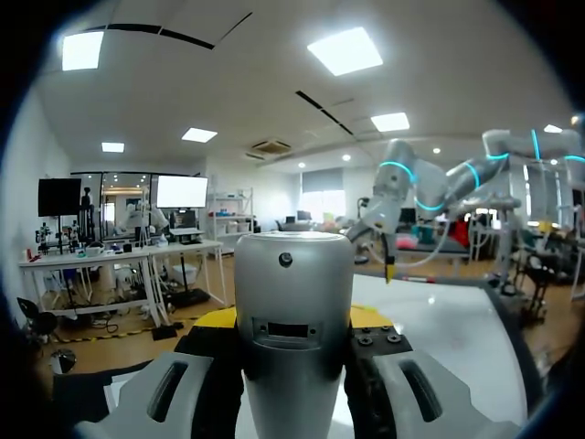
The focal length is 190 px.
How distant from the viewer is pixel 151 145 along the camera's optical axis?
10.206 ft

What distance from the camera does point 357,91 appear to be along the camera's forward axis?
2.023 m

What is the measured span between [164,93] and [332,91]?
7.379ft

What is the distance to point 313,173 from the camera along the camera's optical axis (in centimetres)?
572.9

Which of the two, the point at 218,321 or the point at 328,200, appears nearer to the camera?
the point at 218,321

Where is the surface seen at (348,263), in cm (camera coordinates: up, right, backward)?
(-1.5, 2.1, -7.6)

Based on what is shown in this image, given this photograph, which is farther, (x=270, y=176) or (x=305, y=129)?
(x=270, y=176)

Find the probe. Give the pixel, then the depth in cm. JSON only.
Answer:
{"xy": [292, 320], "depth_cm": 6.7}

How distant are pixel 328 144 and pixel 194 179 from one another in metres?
3.143

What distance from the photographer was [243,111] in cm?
253.9

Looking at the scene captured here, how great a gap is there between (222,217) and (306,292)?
470.9 cm

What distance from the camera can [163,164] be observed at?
440.9 centimetres

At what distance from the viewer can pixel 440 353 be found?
235mm

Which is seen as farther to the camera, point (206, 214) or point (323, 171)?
point (323, 171)

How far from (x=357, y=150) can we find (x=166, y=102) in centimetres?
395.9

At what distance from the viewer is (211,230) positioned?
14.672 ft

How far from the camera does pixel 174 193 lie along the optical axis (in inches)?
71.44

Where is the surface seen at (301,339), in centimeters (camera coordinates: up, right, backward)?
(-4.5, 0.2, -6.8)
